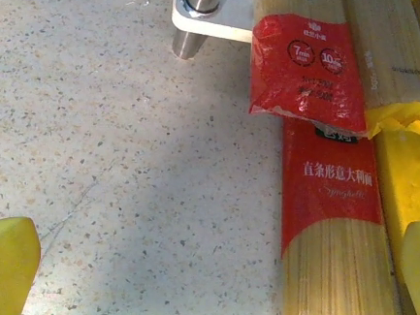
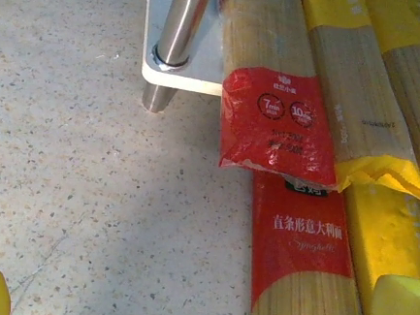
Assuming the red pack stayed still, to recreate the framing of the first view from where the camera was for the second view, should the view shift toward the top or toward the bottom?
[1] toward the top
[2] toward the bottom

2

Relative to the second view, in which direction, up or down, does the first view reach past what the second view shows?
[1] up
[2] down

2

